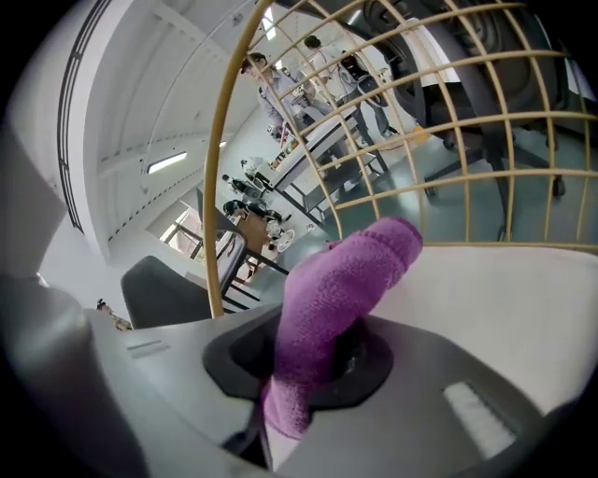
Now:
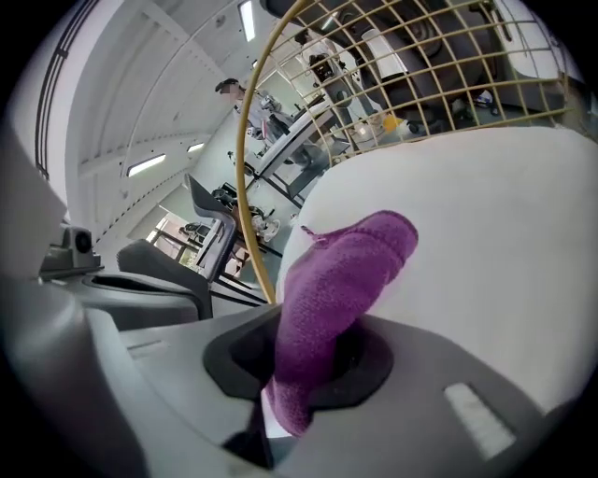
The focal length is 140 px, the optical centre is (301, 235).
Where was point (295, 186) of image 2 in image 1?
[312, 198]
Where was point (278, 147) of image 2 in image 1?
[297, 156]
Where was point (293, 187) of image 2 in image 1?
[310, 199]
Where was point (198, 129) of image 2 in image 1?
hidden
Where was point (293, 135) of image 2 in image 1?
[312, 146]
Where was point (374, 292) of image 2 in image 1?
on the gripper
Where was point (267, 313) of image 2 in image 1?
on the gripper
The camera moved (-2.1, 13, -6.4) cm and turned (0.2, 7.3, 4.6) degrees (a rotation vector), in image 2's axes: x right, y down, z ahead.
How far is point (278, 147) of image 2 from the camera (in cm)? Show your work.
In image 1: (297, 156)
Lens distortion: too large to triangulate
Depth ~ 82.9 cm
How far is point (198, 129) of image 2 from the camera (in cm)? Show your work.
In image 1: hidden, so can't triangulate
Depth ~ 314.4 cm
